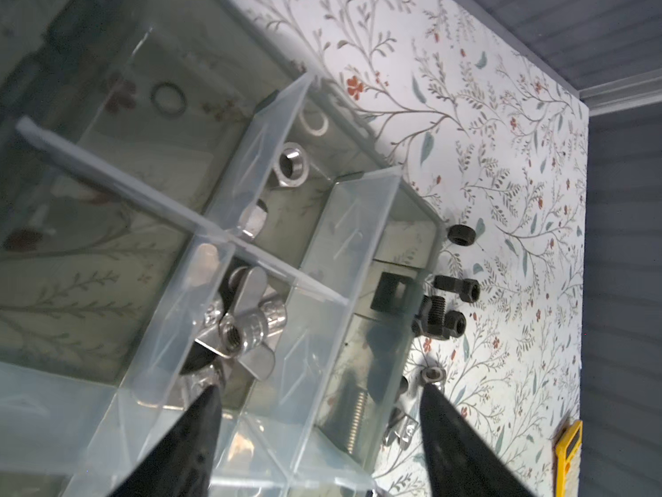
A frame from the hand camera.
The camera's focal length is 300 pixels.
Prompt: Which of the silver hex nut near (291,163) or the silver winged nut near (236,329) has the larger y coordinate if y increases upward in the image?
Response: the silver hex nut

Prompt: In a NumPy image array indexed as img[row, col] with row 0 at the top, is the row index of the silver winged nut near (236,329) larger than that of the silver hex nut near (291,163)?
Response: yes

